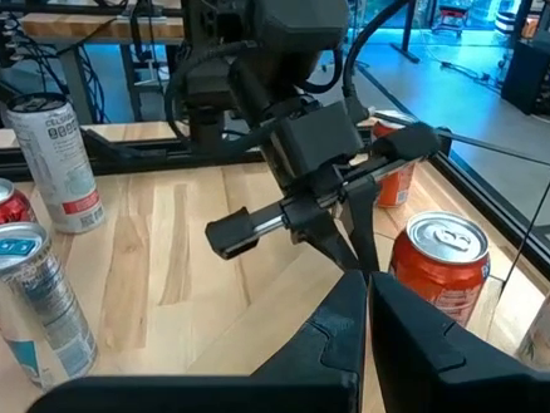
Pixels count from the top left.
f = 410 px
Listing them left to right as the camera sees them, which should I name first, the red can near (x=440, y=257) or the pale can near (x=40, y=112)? the pale can
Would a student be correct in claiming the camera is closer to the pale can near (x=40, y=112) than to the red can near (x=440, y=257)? no
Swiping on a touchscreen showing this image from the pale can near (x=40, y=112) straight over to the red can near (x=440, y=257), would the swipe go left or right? right
